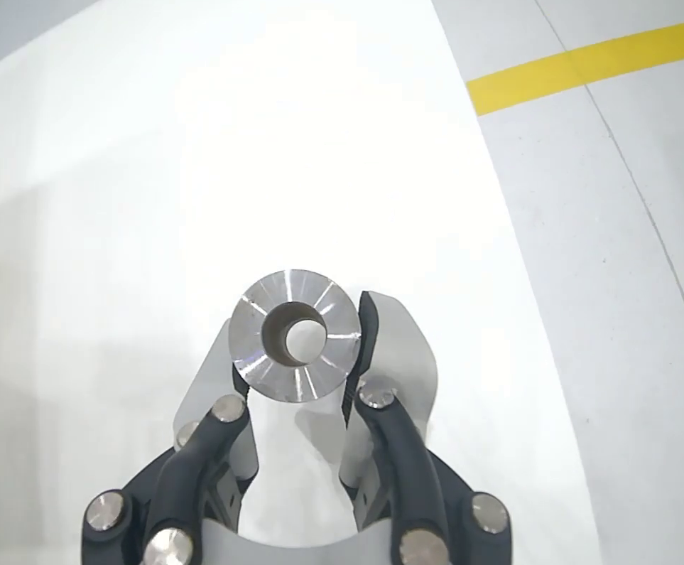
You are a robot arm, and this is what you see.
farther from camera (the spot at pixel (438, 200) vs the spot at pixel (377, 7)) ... the spot at pixel (377, 7)
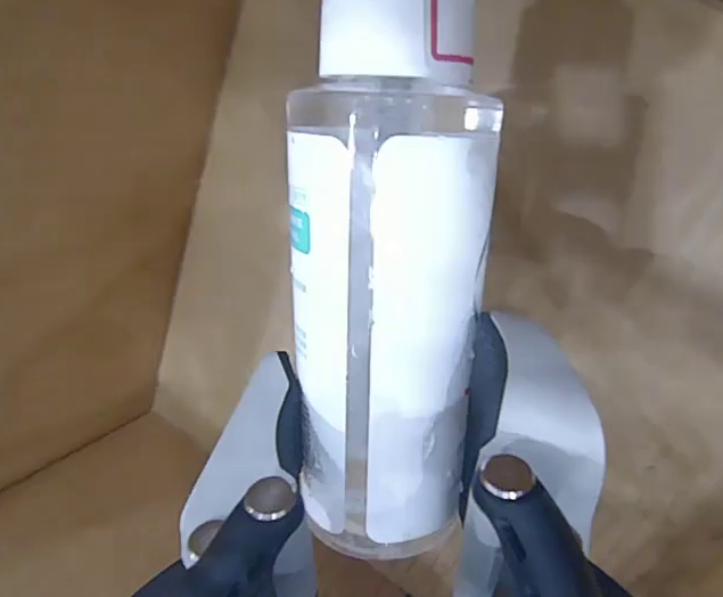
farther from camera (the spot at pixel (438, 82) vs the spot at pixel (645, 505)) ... the spot at pixel (645, 505)
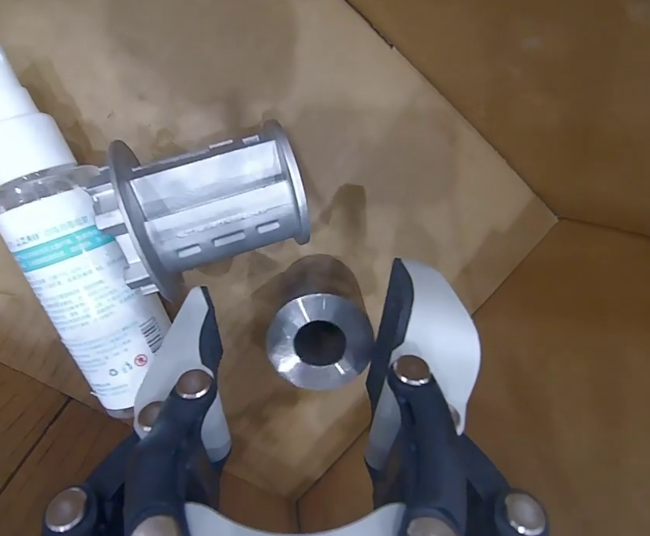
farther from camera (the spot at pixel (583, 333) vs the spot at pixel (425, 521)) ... the spot at pixel (583, 333)
